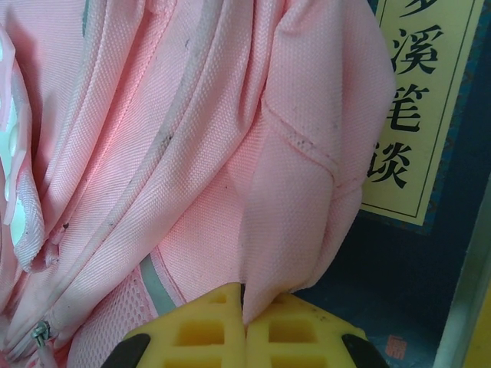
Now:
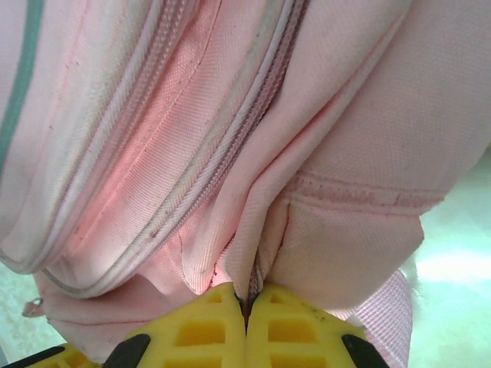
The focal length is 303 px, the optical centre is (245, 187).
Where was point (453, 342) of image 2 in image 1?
out of view
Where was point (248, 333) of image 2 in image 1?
on the gripper
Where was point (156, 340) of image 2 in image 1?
on the gripper
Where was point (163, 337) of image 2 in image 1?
on the gripper
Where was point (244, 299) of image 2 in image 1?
on the gripper
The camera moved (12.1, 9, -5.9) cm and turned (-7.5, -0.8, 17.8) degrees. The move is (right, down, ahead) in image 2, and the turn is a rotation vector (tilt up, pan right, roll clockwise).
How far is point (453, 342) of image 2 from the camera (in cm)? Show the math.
In image 1: out of view, so can't triangulate
Estimated depth ≈ 12.6 cm
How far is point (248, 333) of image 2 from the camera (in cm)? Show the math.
In image 1: it moves with the camera, so can't triangulate
Estimated depth ≈ 6.4 cm
